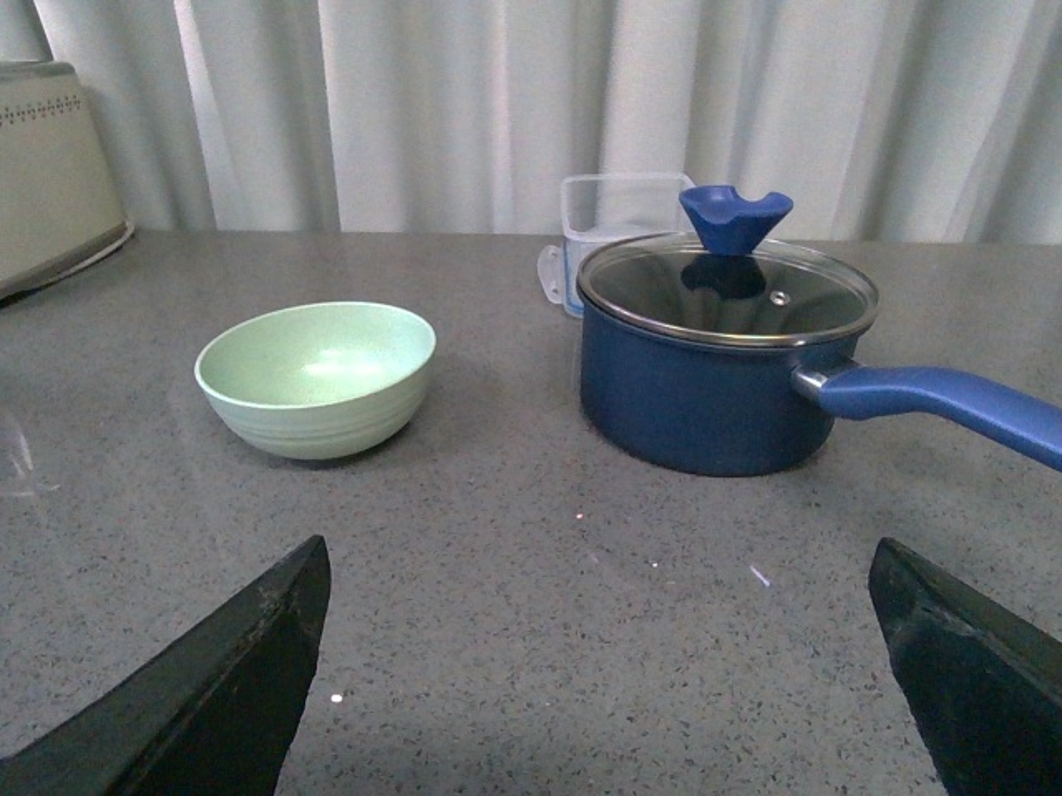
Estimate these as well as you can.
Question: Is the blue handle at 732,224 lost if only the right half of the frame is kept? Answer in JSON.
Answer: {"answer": "no"}

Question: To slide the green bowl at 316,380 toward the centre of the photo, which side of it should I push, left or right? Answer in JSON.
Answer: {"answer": "left"}

